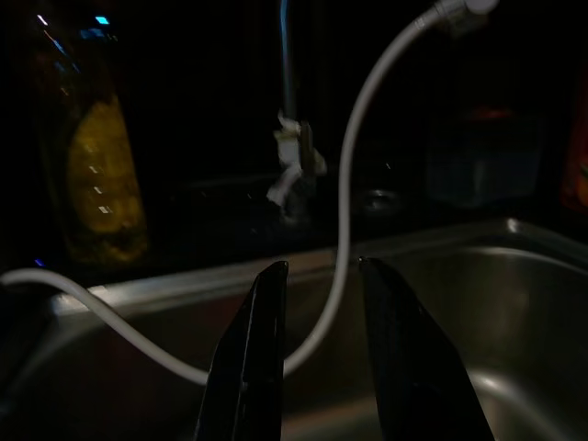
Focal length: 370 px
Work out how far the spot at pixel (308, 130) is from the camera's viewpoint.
around 36.8 cm
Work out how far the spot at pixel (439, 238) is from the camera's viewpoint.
around 44.4 cm
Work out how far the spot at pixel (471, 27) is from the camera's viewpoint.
around 31.8 cm
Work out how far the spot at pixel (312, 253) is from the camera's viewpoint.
around 41.0 cm
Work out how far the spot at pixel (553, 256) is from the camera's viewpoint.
around 39.6 cm
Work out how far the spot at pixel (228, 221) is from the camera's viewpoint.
around 46.1 cm
